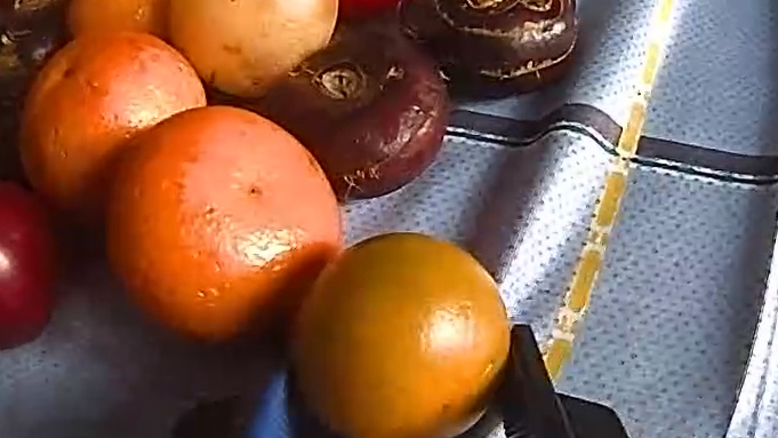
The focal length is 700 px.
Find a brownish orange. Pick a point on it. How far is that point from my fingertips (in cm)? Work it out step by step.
Where the fingertips would meet: at (408, 363), depth ≈ 12.9 cm
Brownish orange: at (400, 336), depth ≈ 9.8 cm
Ahead = object depth - fingertip depth = 9.8 - 12.9 = -3.1 cm
Right of the fingertips ≈ -0.1 cm
Down from the fingertips ≈ -1.3 cm
Total distance = sqrt(ahead^2 + right^2 + down^2) = sqrt((-3.1)^2 + (-0.1)^2 + (-1.3)^2) = 3.4 cm
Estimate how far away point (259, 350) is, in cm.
13.7
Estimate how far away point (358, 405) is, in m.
0.099
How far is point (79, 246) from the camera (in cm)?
16.1
